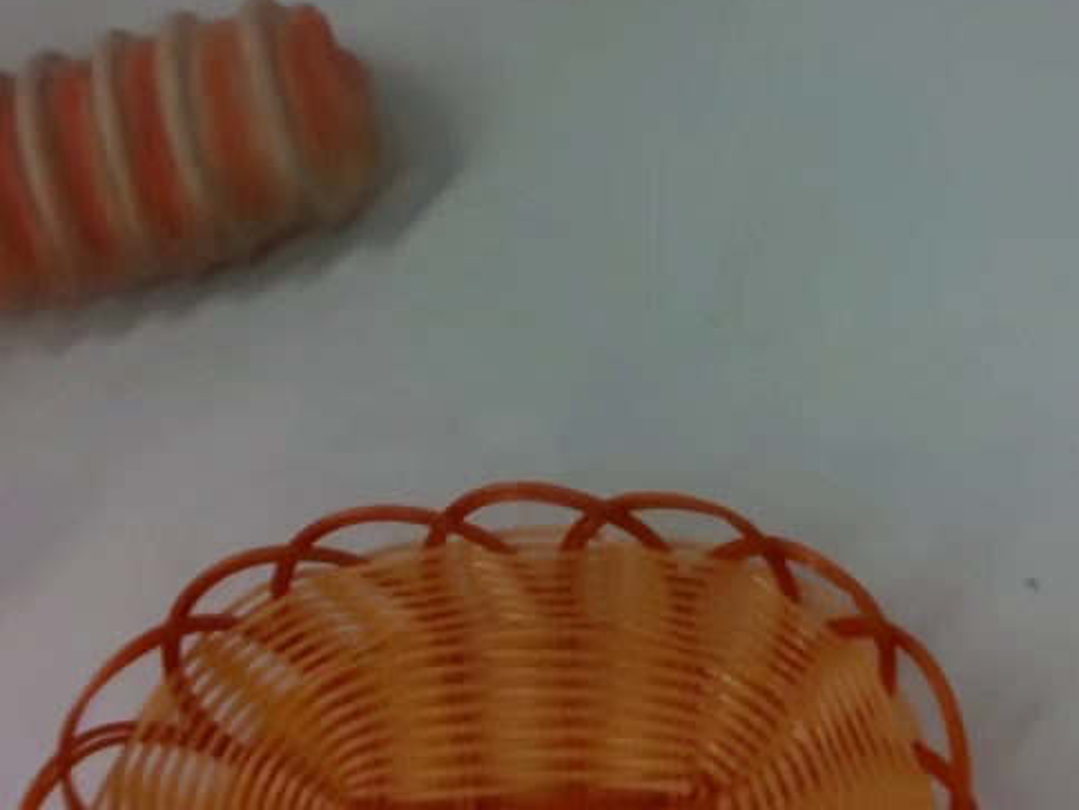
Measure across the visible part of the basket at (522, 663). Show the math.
True size ≈ 17.2 cm
Opposite edges: (125, 645), (924, 645)
Size in the image = 924 - 125 = 799 px
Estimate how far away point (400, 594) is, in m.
0.265
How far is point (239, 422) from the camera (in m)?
0.326
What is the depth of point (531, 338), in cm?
32.5
